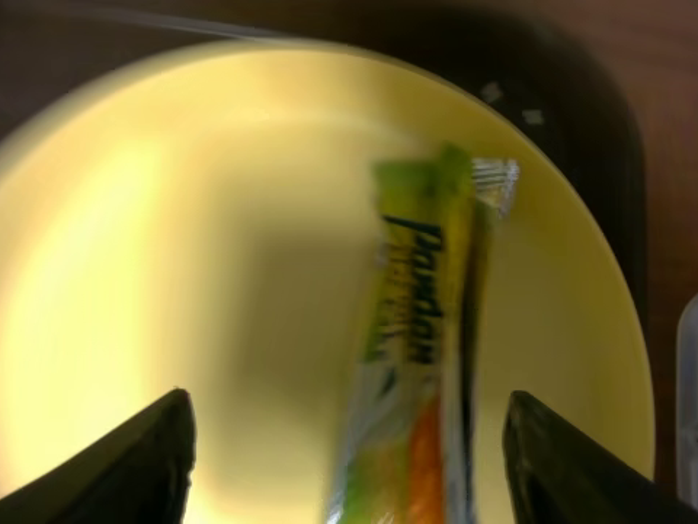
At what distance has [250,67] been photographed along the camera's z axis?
0.131m

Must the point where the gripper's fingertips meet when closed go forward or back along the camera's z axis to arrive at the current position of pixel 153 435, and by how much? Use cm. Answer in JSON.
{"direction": "back", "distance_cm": 1.9}

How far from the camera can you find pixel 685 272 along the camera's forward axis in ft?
0.508

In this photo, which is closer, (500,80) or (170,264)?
(170,264)

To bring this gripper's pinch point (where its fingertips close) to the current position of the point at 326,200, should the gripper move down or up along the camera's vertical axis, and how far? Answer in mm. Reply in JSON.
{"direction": "up", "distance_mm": 53}

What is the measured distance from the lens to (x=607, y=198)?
148 mm

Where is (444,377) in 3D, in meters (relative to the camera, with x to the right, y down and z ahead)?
(0.026, 0.031, 0.128)

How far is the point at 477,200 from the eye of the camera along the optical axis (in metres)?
0.135

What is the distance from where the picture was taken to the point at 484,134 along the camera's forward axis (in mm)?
134

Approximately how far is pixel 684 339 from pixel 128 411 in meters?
0.166

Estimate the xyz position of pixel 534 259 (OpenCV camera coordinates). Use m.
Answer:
(0.054, -0.001, 0.139)

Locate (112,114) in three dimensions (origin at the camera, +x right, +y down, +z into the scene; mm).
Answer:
(-63, -39, 124)

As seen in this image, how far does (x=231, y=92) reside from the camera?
0.431 ft

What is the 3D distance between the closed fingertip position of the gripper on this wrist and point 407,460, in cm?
3.5

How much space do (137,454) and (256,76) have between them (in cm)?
10.1

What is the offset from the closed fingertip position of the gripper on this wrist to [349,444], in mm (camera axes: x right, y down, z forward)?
(2, 12, 26)

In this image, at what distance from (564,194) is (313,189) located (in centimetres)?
7.1

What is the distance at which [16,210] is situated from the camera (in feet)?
0.394

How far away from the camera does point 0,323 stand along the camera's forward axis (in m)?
0.122

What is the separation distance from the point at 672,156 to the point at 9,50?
0.217 m

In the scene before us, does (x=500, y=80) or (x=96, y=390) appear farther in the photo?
(x=500, y=80)

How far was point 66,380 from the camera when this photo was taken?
125 millimetres

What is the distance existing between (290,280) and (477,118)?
0.232 ft

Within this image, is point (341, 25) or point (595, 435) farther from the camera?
point (341, 25)

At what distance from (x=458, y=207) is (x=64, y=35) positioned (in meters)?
0.131
